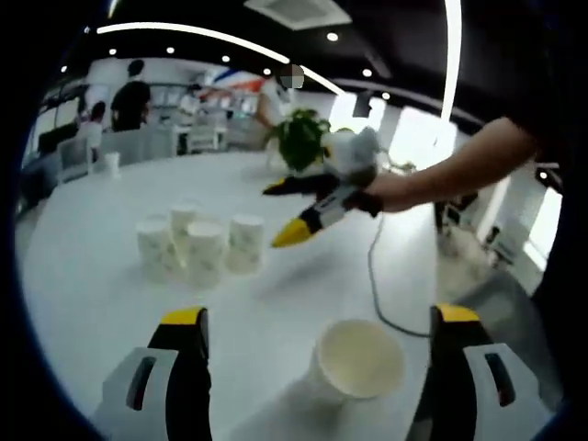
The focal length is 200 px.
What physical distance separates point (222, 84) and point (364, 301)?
522.9 cm

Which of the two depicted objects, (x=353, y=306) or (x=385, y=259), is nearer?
(x=353, y=306)

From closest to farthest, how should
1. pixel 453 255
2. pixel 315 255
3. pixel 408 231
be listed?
1. pixel 315 255
2. pixel 408 231
3. pixel 453 255

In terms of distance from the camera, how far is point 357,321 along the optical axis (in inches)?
5.82

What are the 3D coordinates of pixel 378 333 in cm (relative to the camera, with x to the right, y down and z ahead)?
(5.3, 9.1, 14.1)

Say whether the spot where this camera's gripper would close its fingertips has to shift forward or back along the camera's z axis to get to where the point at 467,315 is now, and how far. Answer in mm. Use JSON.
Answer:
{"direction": "back", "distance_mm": 48}

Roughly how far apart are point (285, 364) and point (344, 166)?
25.6 cm

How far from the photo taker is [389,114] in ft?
13.791

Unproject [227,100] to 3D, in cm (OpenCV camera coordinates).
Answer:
(-200.8, -289.0, 349.5)

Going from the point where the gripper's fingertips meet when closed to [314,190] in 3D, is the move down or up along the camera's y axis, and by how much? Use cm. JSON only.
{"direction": "up", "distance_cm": 11.1}

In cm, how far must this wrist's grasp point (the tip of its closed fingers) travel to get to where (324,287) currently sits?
19.6

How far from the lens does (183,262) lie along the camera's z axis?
0.264 meters

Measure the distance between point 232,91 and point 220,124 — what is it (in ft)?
7.180

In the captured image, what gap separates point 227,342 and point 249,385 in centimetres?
5.9

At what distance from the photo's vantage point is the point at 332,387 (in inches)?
3.76

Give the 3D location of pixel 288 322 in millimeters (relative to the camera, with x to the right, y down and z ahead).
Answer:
(-35, 126, 235)

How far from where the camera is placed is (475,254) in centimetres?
272.8

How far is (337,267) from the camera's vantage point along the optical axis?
0.368 meters

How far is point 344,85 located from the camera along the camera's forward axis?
4.260 meters

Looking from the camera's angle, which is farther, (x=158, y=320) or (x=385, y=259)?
(x=385, y=259)

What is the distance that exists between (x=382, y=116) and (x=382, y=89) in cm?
77.7

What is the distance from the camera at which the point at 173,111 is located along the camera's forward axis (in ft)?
9.430

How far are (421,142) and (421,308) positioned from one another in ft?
16.260

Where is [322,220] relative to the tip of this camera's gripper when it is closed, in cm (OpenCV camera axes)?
(1.3, -5.8, 10.9)

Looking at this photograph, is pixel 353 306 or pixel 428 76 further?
pixel 428 76

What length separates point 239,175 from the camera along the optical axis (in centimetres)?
72.4

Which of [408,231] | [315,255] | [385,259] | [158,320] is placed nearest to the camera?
[158,320]
